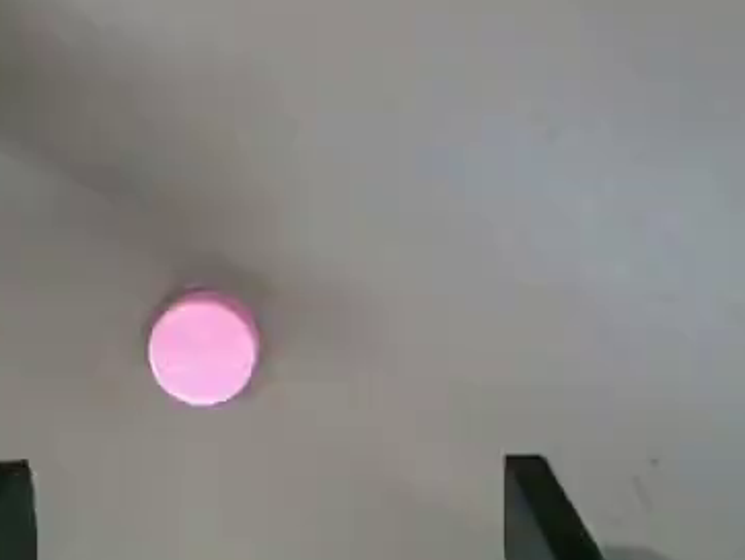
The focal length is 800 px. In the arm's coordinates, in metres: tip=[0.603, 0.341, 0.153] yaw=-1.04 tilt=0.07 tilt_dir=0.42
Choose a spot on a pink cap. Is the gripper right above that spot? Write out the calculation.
Pink cap: at (204, 351)
Going straight down, the gripper lands at: (295, 311)
Offset right in the picture ≈ -0.033 m
Offset up in the picture ≈ -0.012 m
Picture right, in the arm's axes = (cos(yaw), sin(yaw)) = (cos(-1.04), sin(-1.04)) = (0.506, -0.862)
Picture up, in the arm's axes = (-sin(yaw), cos(yaw)) = (0.862, 0.506)
Move = offset right × picture right + offset up × picture up = -0.033 × (0.506, -0.862) + (-0.012) × (0.862, 0.506) = (-0.027, 0.022) m
Target = tip + move = (0.603, 0.341) + (-0.027, 0.022) = (0.576, 0.363) m
Length of the move = √((-0.027)² + 0.022²) = 0.035 m
Lined up (within 0.02 m)? 0.035 ≥ 0.02, so no
